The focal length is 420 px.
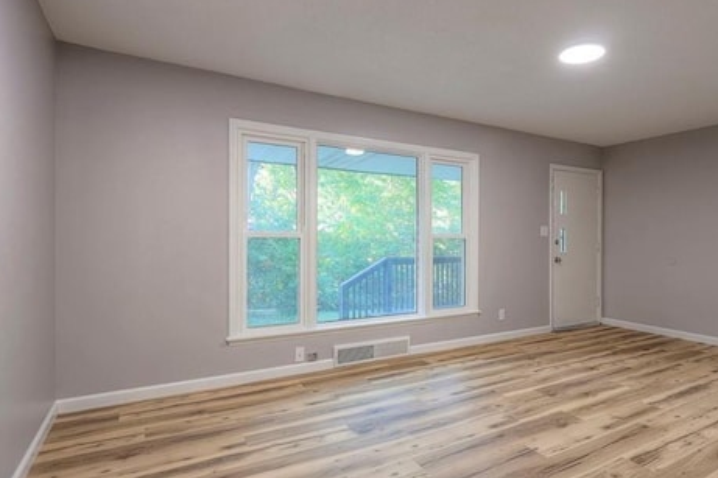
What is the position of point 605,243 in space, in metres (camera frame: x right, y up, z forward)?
(3.23, -0.06, 5.33)

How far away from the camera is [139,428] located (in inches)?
101

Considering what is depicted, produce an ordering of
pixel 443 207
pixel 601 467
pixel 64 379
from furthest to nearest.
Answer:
pixel 443 207, pixel 64 379, pixel 601 467

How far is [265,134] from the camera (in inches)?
134

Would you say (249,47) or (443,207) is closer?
(249,47)

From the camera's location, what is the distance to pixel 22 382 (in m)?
2.08

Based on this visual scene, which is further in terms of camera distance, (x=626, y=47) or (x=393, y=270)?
(x=393, y=270)

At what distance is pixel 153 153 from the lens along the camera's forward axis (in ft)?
9.96

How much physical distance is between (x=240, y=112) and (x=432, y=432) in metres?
2.61

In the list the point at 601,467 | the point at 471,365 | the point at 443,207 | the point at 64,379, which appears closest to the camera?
the point at 601,467

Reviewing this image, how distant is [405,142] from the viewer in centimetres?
402

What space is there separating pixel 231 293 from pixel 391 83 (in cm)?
204

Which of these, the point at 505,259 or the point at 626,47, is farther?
the point at 505,259

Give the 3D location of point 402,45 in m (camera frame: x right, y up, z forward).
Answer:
(0.29, 1.23, 2.68)

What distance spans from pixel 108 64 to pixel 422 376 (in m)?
3.16

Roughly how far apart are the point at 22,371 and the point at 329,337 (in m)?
2.03

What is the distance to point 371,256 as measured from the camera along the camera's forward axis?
3974 millimetres

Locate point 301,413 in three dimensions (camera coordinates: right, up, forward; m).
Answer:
(-0.36, -1.11, 2.72)

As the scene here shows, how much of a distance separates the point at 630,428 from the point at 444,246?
91.1 inches

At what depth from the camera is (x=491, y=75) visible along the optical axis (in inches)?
123

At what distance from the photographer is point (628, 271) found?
5.05m

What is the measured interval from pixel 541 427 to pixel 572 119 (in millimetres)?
3102

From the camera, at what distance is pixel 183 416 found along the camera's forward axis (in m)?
2.72
